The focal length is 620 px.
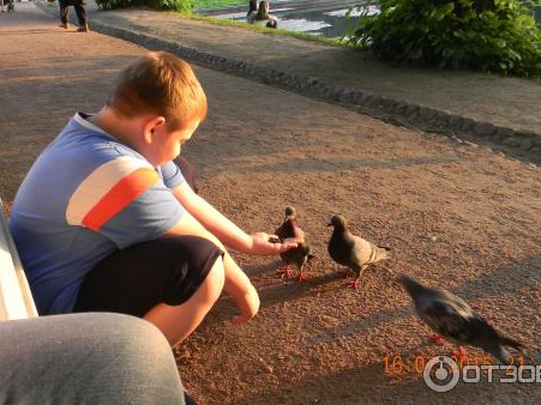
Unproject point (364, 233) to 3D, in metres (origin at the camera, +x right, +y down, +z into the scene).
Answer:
(0.60, 0.20, 4.01)

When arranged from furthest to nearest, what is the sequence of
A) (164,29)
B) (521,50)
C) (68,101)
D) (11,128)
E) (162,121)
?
(164,29), (521,50), (68,101), (11,128), (162,121)

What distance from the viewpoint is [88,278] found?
7.31ft

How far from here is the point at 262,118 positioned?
6.91 metres

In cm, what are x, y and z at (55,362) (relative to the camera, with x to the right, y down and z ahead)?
(-45, 34, 128)

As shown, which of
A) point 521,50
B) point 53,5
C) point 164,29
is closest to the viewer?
point 521,50

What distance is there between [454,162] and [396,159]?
48 centimetres

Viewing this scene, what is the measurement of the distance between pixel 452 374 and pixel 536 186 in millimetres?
2629

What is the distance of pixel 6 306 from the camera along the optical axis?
1.61m

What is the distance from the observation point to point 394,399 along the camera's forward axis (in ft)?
8.23

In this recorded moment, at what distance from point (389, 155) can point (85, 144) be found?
3.84 meters

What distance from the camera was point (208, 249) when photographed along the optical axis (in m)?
2.22

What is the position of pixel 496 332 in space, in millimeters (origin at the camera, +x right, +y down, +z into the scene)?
(923, 534, 2571)

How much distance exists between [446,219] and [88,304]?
8.90 ft

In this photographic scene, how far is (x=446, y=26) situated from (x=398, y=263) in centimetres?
640

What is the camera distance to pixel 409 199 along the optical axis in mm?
4555

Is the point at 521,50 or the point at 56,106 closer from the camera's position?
the point at 56,106

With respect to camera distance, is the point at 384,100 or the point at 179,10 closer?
the point at 384,100

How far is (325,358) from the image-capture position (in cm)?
275

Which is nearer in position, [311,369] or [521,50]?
[311,369]

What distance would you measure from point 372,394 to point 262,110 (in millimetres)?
5068

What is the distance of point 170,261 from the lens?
2.14 metres

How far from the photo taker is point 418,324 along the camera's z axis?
9.90 ft
